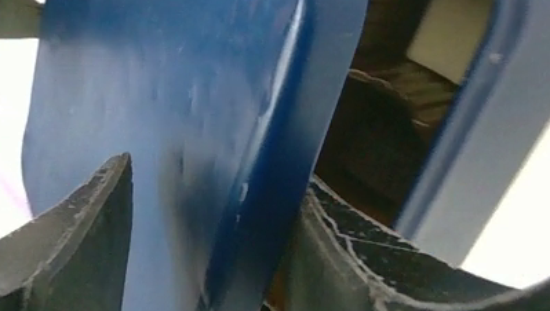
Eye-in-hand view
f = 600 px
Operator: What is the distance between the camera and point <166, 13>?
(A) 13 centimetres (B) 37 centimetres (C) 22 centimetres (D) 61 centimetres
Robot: A
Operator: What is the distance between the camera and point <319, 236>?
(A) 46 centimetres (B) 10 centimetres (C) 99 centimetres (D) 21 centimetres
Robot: B
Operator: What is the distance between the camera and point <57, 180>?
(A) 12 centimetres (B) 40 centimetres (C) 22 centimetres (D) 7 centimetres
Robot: C
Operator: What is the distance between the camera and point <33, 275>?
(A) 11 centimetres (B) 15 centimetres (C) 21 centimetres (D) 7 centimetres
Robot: D
